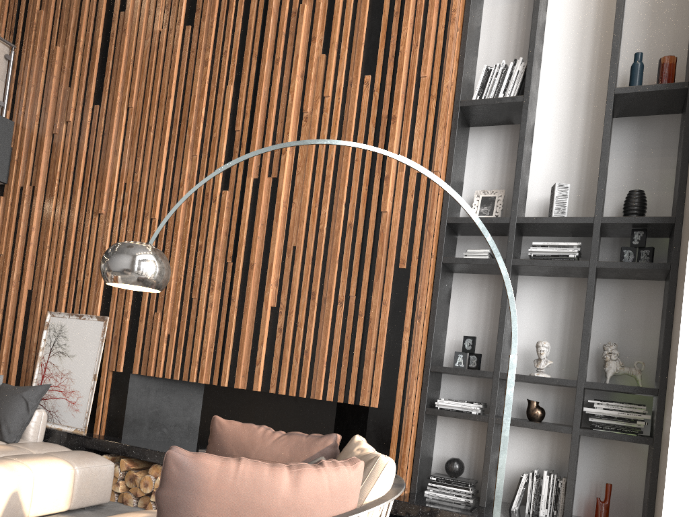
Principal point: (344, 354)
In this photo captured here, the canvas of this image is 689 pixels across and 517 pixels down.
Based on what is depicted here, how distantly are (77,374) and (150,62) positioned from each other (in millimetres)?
2733

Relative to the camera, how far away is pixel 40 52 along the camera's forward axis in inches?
222

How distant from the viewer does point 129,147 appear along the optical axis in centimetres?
507

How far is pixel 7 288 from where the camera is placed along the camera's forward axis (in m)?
5.57

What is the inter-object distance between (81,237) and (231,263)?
1.65 meters

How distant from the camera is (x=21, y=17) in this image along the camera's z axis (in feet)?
18.9

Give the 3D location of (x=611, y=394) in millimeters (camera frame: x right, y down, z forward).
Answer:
(1746, 263, 3844)

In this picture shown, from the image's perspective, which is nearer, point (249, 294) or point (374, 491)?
point (374, 491)

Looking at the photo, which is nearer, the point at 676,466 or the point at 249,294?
the point at 676,466

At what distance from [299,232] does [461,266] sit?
119 cm

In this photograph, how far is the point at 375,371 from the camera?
3970 mm

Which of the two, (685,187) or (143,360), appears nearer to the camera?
(685,187)

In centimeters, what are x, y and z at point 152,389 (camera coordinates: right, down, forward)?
(-162, 29, 496)

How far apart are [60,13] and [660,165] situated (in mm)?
5436

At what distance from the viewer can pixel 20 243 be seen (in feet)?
18.1

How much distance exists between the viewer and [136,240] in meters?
4.93

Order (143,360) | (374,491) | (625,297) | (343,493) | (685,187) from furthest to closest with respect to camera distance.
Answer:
(143,360)
(625,297)
(685,187)
(374,491)
(343,493)

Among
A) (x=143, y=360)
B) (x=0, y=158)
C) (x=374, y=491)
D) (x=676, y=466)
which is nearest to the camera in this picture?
(x=374, y=491)

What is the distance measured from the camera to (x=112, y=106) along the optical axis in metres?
5.19

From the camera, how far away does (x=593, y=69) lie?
405 centimetres

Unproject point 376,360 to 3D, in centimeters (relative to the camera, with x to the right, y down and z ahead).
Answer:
(22, 4, 397)

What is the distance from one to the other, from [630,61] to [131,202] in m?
3.94

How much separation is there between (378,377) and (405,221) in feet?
3.51
